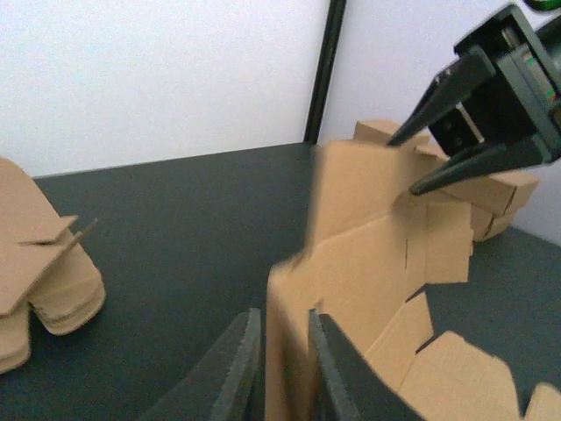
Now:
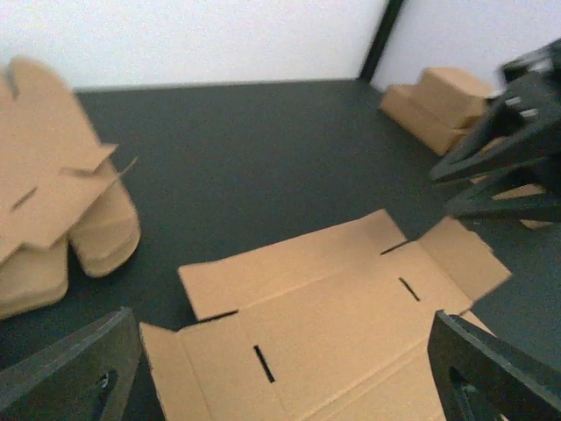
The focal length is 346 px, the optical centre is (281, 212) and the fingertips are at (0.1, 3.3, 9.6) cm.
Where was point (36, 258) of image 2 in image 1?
out of view
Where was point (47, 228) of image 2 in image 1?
[6, 294]
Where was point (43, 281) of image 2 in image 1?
[4, 347]
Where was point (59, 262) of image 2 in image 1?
[20, 327]
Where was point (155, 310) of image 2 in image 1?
[126, 358]
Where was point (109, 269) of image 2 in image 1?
[74, 326]
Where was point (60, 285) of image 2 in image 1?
[21, 349]
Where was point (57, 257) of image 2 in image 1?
[18, 323]
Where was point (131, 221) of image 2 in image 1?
[94, 281]
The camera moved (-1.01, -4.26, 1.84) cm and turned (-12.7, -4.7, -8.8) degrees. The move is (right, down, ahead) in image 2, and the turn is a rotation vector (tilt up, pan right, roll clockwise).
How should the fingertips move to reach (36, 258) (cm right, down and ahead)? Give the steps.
Match in image 1: out of view, so can't triangulate
Depth by eye ~ 26.7 cm
Right of the camera ~ -19.2 cm
Down from the camera ~ 3.6 cm
From the fingertips = (right, down, depth) - fingertips = (-19.2, 3.6, 26.7) - (0.1, 3.3, 9.6) = (-19.3, 0.3, 17.1) cm
Between the fingers? no
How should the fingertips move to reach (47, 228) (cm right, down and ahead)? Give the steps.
Match in image 1: (6, 294)
Lens distortion: small
Corrected for the turn = (6, 294) rotated by (12.7, 4.7, 8.8) degrees = (50, 176)
Shift in y = 176 - 228 = -52 px
Pixels from centre = 176 - 212 = -36 px
Depth = (focal length * move down - pixels from centre * move ahead) / shift = (346 * (-4.26) - (-36) * 1.84) / (-52) = (-1473.96 - (-66.24)) / (-52) = -1407.72 / (-52) = 27.1 cm
Right of the camera ~ -18.6 cm
Down from the camera ~ 1.2 cm
From the fingertips = (right, down, depth) - fingertips = (-18.6, 1.2, 27.1) - (0.1, 3.3, 9.6) = (-18.7, -2.1, 17.5) cm
Between the fingers? no
